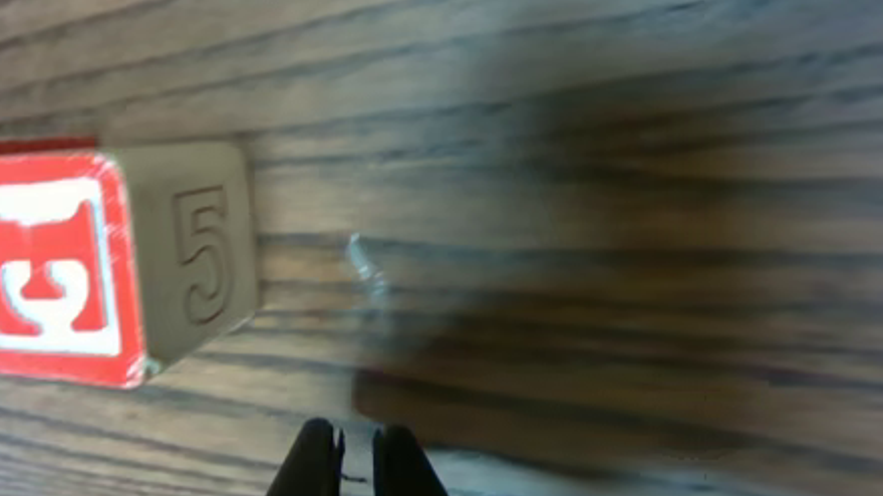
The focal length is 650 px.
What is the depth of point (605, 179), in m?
0.089
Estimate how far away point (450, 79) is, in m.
0.094
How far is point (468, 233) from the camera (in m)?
0.096
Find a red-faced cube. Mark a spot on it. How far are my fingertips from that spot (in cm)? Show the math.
Where the fingertips would meet: pixel (375, 457), depth ≈ 9.5 cm
Red-faced cube: pixel (105, 231), depth ≈ 8.1 cm
Forward = object depth - fingertip depth = 8.1 - 9.5 = -1.4 cm
Right of the fingertips ≈ -3.4 cm
Down from the fingertips ≈ -3.3 cm
Total distance = sqrt(forward^2 + right^2 + down^2) = sqrt((-1.4)^2 + (-3.4)^2 + (-3.3)^2) = 4.9 cm
